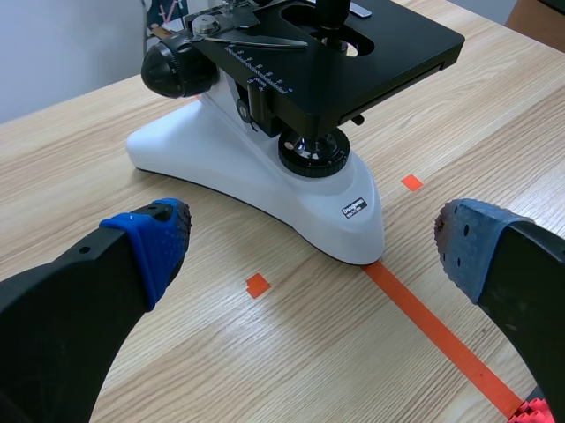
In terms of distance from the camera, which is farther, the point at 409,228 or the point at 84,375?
the point at 409,228

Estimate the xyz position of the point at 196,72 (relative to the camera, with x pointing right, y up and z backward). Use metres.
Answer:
(-0.074, 0.120, -0.286)

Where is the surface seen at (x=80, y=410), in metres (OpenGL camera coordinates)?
(-0.046, -0.043, -0.076)

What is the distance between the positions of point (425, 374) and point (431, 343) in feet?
0.090

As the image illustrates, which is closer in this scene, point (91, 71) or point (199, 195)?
point (199, 195)

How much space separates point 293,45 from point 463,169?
0.287m

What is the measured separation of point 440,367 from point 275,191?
20.5cm

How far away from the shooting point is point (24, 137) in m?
0.443

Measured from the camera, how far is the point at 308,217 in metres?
0.307

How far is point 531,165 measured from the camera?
1.380 ft

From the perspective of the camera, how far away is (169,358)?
0.286 m

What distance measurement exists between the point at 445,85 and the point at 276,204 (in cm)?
36.1

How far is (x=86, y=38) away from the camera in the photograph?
1.217 metres

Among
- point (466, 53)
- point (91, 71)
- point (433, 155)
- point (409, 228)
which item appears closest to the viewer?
point (409, 228)

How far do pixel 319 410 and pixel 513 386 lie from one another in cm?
15.8

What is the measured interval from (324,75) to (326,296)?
193 mm

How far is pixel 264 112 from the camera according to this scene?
22.1 cm

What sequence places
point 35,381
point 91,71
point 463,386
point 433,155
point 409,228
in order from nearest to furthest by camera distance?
point 35,381
point 463,386
point 409,228
point 433,155
point 91,71

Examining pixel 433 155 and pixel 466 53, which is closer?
pixel 433 155

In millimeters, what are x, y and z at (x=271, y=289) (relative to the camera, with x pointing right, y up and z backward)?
(-13, -67, -323)

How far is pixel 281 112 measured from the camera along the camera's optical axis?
0.214m

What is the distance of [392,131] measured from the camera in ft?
1.491

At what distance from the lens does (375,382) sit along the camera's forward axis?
0.276 metres
